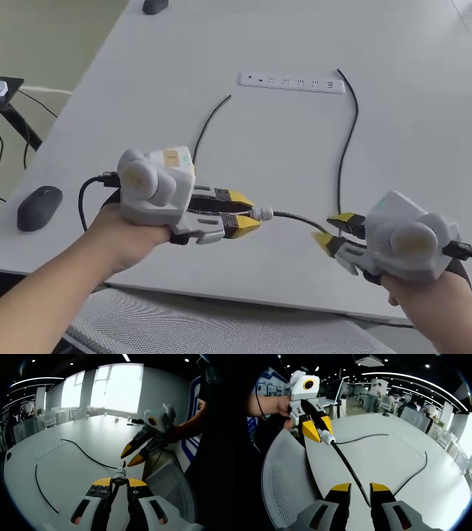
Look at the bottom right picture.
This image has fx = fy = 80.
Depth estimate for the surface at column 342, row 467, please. 29.9 cm
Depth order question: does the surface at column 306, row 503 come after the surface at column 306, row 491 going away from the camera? No
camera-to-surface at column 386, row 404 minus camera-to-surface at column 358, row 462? 229.2 cm
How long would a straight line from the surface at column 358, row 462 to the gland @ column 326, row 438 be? 22.8 cm
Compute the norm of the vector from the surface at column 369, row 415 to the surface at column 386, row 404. 237.2 cm
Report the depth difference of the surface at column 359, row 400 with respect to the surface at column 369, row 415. 340.9 cm
